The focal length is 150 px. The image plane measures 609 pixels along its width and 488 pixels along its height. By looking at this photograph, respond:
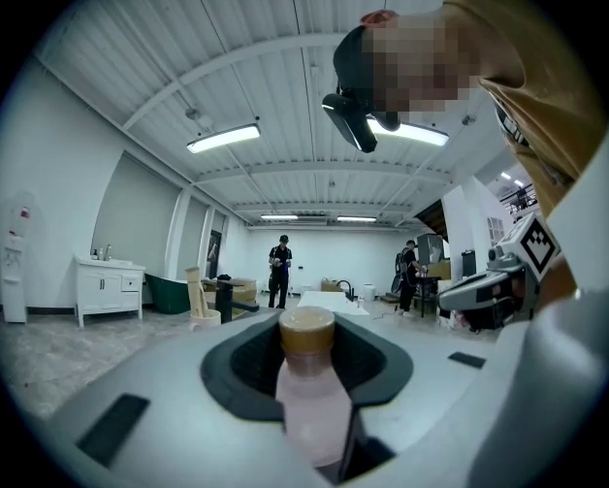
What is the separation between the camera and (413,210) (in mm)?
3448

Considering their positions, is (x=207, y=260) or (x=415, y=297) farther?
(x=207, y=260)

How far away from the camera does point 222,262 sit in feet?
12.804

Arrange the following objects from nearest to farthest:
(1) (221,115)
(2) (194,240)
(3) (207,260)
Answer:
(1) (221,115) < (2) (194,240) < (3) (207,260)

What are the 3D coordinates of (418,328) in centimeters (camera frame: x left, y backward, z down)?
(-188.3, -187.8, 139.5)

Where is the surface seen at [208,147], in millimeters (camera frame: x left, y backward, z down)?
(1275, -1543, -1290)

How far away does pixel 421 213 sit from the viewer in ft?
11.667

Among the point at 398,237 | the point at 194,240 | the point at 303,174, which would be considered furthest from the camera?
the point at 398,237

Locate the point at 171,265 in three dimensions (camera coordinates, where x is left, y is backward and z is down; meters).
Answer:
(2.627, -2.282, 0.428)

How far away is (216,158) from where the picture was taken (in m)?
2.178

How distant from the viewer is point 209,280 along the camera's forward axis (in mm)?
2858

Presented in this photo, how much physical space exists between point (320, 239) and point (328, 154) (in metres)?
2.777

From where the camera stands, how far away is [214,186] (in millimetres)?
3054

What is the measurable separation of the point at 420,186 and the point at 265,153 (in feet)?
10.733

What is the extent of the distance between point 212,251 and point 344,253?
393.5cm

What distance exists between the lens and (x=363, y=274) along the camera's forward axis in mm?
4442

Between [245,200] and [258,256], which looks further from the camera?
[258,256]

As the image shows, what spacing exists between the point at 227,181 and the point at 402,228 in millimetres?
5259

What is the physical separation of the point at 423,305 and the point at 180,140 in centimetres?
527.9

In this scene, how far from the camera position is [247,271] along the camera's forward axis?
4623 millimetres

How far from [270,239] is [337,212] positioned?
2.305 metres

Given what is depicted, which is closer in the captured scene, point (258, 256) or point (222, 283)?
point (222, 283)

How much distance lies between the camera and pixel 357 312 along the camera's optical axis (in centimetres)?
129.7
